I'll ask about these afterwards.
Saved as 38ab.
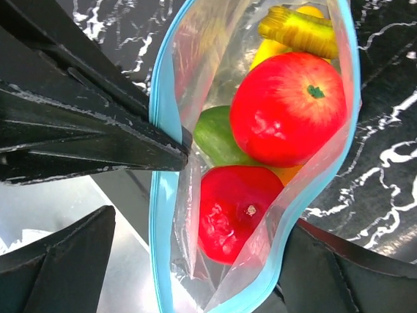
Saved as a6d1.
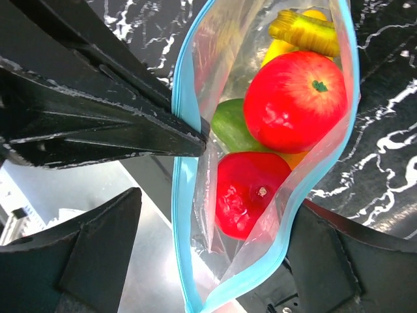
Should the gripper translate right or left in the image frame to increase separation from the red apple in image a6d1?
left
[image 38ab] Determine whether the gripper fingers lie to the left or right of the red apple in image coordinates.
left
